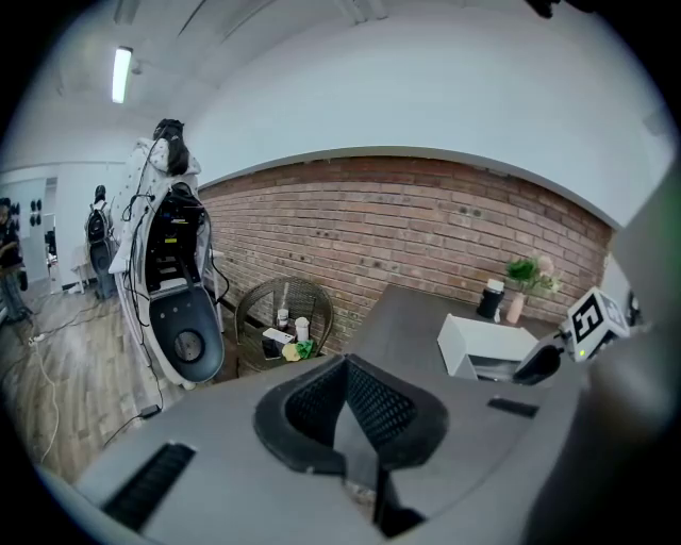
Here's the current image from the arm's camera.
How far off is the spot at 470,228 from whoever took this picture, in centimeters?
64.7 cm
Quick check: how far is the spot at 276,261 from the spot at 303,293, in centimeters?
41.5 cm
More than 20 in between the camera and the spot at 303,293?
yes
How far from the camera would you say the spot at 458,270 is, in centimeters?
70.5 cm
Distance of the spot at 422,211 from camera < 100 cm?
yes
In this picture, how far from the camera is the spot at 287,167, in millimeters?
1008 mm
